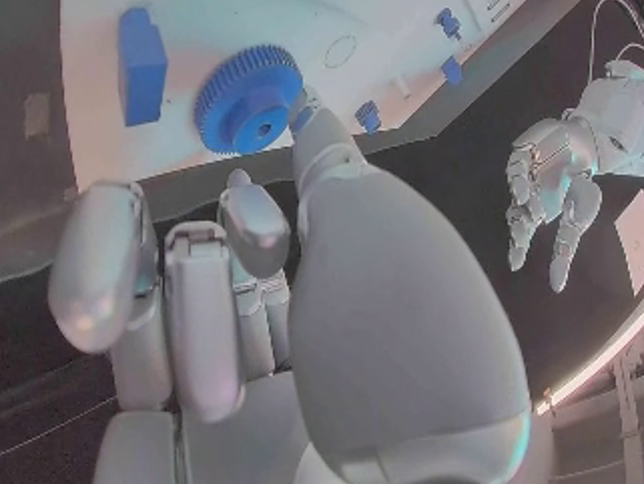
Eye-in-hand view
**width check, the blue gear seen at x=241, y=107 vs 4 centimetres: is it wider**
yes

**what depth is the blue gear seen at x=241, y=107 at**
Its depth is about 12.5 centimetres.

